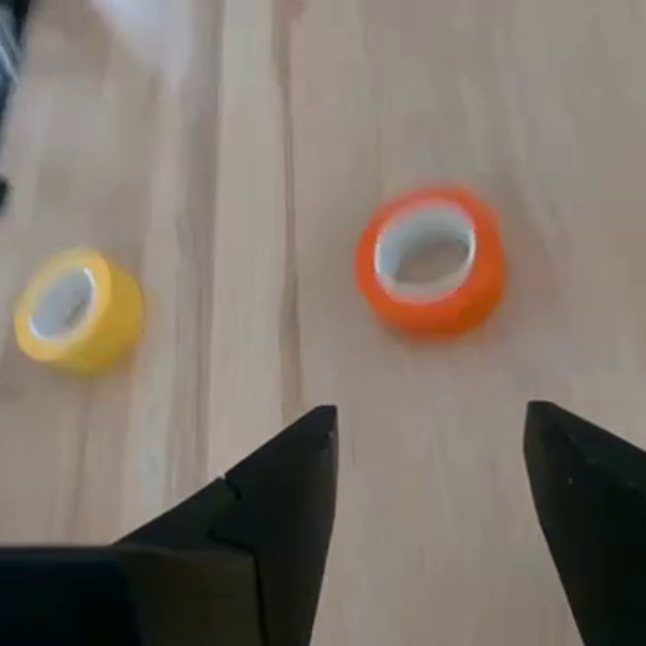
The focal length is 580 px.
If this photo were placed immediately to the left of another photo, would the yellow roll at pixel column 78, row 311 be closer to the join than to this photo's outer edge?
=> No.
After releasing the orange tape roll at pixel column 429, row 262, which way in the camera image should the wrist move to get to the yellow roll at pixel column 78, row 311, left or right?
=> Left.
